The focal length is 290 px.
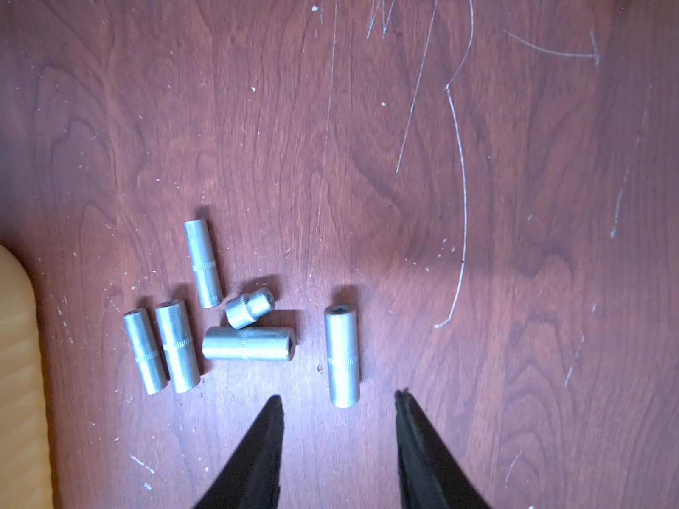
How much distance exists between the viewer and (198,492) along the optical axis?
18.7cm

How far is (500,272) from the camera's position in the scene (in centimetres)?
14.1

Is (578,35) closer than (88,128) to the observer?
Yes

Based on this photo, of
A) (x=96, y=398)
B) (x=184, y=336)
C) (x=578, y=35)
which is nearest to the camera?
(x=578, y=35)

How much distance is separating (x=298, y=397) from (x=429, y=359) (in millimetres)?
77

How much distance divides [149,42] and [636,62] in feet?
0.76

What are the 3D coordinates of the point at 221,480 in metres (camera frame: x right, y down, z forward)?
(-0.026, 0.046, 0.064)

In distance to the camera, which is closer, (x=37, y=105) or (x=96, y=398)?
(x=37, y=105)

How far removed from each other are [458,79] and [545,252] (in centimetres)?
8.7

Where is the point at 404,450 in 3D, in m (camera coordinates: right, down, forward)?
(0.020, 0.057, 0.089)

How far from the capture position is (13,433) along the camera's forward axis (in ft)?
0.56

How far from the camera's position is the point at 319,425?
0.549 ft

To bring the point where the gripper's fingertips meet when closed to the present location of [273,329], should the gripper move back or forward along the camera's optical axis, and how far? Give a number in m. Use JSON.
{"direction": "forward", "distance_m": 0.059}

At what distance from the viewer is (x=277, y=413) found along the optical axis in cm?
8.7

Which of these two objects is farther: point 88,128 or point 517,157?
point 88,128

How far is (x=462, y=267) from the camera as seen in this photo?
14.3 centimetres

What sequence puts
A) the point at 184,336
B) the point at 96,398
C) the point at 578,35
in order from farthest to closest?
the point at 96,398 → the point at 184,336 → the point at 578,35

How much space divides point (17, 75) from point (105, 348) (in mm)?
156

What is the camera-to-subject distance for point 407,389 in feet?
0.51

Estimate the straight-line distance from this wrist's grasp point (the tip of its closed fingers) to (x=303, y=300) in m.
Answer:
0.07

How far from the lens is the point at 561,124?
0.417 feet

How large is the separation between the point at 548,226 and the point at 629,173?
1.54 inches

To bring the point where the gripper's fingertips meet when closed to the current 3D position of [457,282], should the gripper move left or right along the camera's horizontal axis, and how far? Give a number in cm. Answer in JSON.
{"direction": "right", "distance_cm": 5.7}

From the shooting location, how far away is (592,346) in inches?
5.47

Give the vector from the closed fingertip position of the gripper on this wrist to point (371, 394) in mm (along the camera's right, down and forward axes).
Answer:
(15, 23, 64)

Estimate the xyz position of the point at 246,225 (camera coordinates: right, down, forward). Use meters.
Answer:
(-0.051, -0.015, 0.157)
